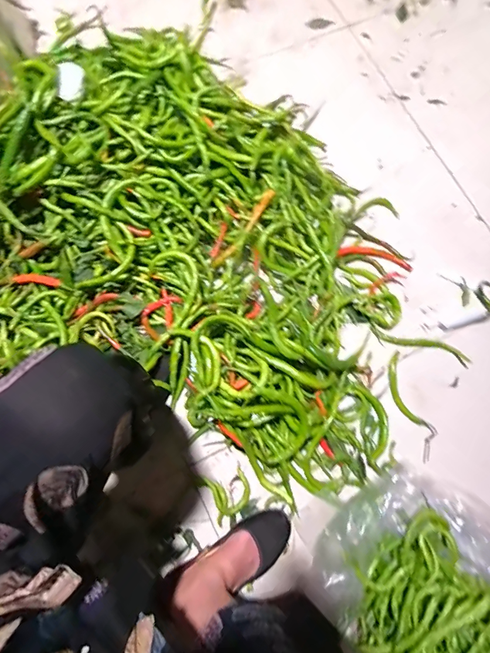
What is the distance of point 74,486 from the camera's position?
27.6cm

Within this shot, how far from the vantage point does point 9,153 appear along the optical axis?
64.1cm

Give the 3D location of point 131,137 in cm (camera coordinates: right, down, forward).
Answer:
(-21.1, -35.1, 69.7)

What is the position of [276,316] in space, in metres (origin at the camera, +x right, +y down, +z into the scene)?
(0.059, -0.019, 0.710)

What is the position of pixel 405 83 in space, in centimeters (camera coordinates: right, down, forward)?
(39.7, -60.1, 92.8)

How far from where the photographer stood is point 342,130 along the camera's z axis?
0.890 meters

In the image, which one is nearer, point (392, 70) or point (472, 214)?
point (472, 214)

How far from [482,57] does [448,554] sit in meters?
1.136

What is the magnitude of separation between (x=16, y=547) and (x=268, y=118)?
79.9 cm

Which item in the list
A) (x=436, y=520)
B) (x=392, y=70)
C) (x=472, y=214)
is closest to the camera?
(x=436, y=520)

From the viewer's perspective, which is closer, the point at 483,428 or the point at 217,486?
the point at 217,486

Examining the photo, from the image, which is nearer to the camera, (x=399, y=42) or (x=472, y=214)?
(x=472, y=214)

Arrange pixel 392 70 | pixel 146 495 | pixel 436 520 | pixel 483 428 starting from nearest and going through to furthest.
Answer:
1. pixel 436 520
2. pixel 146 495
3. pixel 483 428
4. pixel 392 70

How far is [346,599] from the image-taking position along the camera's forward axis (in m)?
0.585

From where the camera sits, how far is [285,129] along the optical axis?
78.0 cm

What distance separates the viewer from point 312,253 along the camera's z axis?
29.61 inches

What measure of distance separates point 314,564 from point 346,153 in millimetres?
847

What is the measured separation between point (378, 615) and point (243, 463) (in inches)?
12.29

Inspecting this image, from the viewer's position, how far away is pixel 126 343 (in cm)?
72.8

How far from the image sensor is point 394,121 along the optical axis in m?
0.899

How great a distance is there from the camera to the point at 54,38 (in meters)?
0.960

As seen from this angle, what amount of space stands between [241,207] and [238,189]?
3.8cm

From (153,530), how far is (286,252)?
57.4 centimetres
